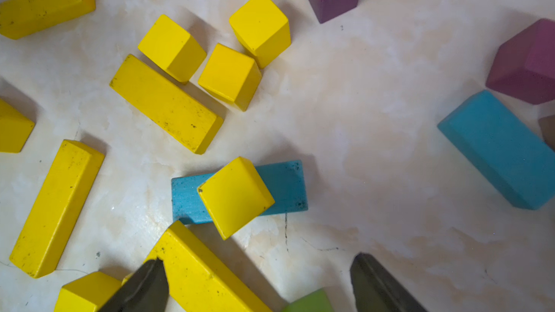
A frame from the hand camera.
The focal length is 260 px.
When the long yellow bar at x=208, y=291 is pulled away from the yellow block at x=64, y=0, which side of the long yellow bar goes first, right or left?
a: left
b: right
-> b
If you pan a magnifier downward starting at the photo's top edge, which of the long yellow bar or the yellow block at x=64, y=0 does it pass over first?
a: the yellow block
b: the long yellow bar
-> a
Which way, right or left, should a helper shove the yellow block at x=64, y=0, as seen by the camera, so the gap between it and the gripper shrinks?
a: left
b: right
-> b
